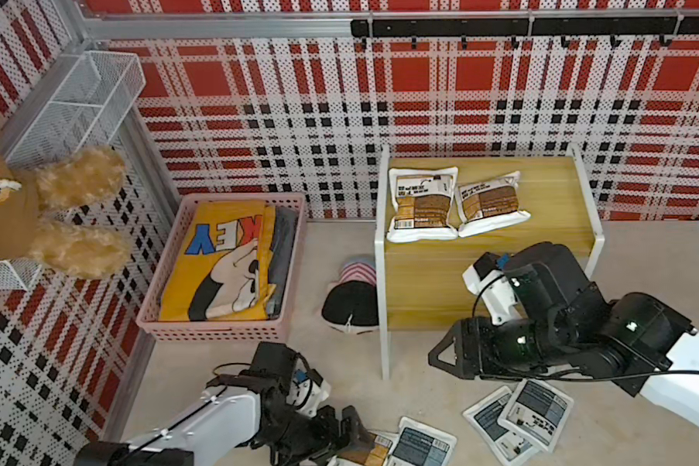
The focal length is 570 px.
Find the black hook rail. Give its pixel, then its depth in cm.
(666, 28), 91.0 cm
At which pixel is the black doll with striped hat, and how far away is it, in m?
(355, 316), 0.985 m
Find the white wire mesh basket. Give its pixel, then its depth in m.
(83, 103), 0.792 m
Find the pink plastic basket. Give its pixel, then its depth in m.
(228, 268), 1.069 m
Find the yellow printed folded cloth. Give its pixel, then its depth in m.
(223, 268), 1.068 m
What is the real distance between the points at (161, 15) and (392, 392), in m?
0.723
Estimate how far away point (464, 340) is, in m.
0.628
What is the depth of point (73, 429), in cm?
90.4
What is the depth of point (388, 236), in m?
0.750
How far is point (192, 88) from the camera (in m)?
1.027
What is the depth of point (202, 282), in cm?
104.4
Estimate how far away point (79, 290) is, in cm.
93.0
